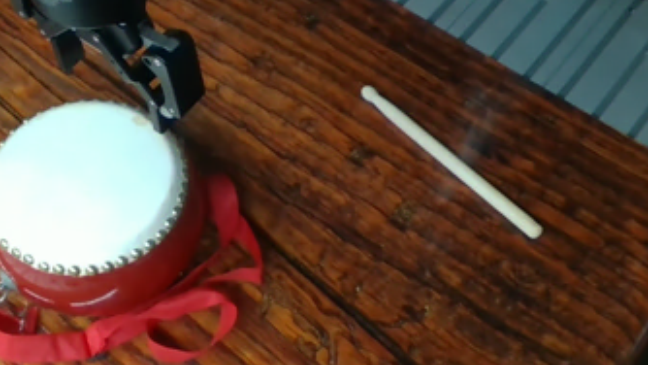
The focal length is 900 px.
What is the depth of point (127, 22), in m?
0.543
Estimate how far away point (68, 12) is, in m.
0.522
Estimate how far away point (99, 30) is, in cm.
56.3
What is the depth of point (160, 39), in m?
0.548
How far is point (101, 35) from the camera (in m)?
0.563
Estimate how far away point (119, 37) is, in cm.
55.7
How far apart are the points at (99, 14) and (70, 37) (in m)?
0.126
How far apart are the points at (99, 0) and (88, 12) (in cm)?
1.1
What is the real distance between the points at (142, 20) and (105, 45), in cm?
3.0
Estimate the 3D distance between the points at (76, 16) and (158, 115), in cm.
10.8
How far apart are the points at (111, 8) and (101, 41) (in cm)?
4.1
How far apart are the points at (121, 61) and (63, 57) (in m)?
0.095
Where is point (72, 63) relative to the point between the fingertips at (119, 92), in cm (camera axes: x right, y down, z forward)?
-3.6, -2.2, 1.0
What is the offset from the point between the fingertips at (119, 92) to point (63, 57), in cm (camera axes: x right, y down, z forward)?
-4.0, -2.5, -0.4
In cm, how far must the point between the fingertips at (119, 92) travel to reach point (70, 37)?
5.1
